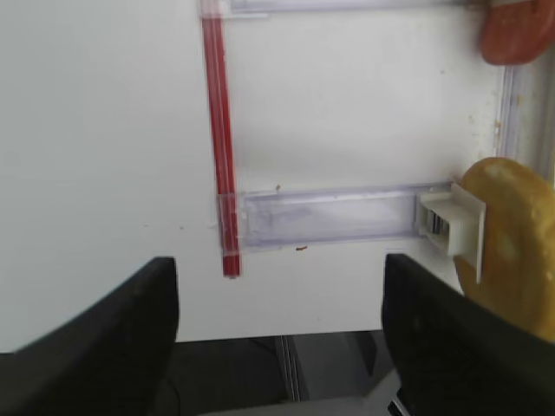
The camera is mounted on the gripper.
Query: Which lies at the greater depth: the surface at column 443, row 143 or the surface at column 509, row 225?
Result: The surface at column 443, row 143
Query: Check which of the surface at column 147, row 328 and the surface at column 133, row 151 is farther from the camera.
Result: The surface at column 133, row 151
Query: How distant is the surface at column 368, row 143 from the surface at column 443, row 143?
Result: 4.5 centimetres
Query: does the surface at column 368, row 143 exceed 14 centimetres in distance from the camera
Return a boolean.
Result: True
Query: Tell me how far it is between the surface at column 509, row 225 and the surface at column 311, row 198.
Result: 10.6 centimetres
